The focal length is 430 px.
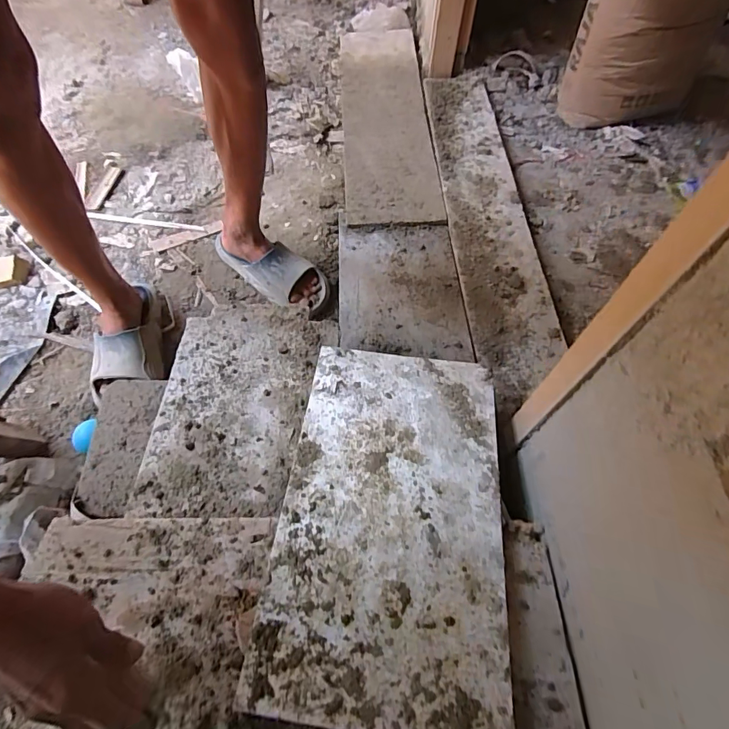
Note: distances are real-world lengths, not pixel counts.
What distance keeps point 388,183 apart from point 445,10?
1.799 feet

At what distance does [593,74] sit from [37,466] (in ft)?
4.925

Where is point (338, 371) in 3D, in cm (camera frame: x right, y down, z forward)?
(-3.8, 1.0, 61.3)

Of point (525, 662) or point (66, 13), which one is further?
point (66, 13)

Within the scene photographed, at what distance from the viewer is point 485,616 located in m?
0.434

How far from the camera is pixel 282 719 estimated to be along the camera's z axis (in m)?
0.389

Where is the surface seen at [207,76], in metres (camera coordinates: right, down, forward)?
(-0.225, -0.412, 0.600)

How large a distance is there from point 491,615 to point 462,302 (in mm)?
609

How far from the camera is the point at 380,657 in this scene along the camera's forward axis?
16.25 inches

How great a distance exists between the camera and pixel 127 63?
51.99 inches

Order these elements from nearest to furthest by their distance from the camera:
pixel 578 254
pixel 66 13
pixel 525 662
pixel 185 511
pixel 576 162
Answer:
pixel 525 662, pixel 185 511, pixel 578 254, pixel 576 162, pixel 66 13

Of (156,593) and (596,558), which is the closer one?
(596,558)

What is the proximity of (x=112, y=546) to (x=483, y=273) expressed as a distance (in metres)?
0.816

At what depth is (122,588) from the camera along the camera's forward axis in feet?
1.578

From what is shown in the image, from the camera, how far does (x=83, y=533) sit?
51.3cm

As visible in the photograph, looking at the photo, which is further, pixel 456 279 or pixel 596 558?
pixel 456 279

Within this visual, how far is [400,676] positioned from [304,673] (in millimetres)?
91

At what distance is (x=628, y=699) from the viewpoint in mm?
350

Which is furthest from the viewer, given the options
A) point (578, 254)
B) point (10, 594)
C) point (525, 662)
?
point (578, 254)

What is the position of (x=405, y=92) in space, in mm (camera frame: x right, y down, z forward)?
(121, -821, 1279)

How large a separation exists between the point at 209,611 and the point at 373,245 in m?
0.794

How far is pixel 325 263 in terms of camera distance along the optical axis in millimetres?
985

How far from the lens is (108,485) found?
23.02 inches
